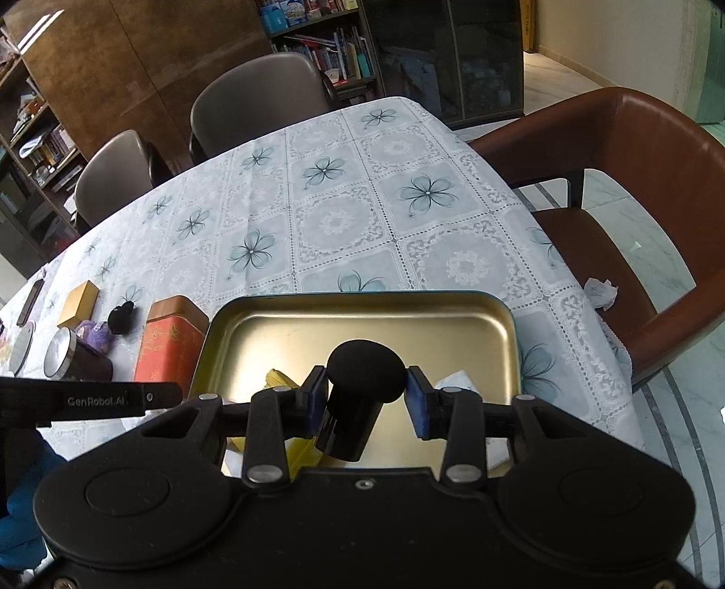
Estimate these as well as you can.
**Order the surface at (613, 239) and the surface at (452, 79) by distance to the camera: which is closest?**
the surface at (613, 239)

**What depth does the camera see the surface at (419, 25) at, in m?**
1.30 meters

**How far into the scene is the surface at (303, 126), counting from the camera, in m?**
0.63 meters

**For this image, is the camera closer to the surface at (177, 151) or not, when compared with the surface at (592, 100)? (yes/no)**
no

**Between the surface at (303, 126) and the surface at (419, 25), what's the distance, in m?**
1.29 meters

**1.7 meters — is the surface at (547, 195) closer than that to the camera? (yes/no)**
yes

**Could you tell me how far apart the surface at (547, 195) and the surface at (592, 100) really are, in m?**
0.92 meters

